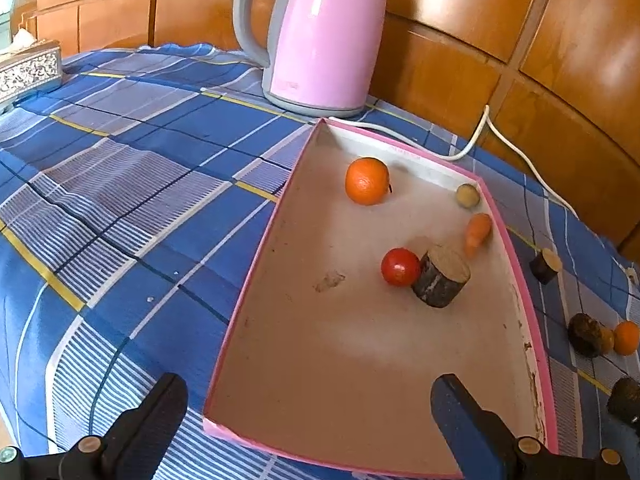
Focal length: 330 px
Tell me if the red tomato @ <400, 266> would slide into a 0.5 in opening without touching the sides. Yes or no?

no

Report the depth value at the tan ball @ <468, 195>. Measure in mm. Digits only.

295

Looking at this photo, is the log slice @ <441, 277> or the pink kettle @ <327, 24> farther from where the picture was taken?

pink kettle

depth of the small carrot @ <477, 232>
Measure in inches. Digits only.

10.2

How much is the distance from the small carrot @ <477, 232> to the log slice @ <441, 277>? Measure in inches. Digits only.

4.1

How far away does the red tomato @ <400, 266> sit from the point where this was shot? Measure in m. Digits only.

0.196

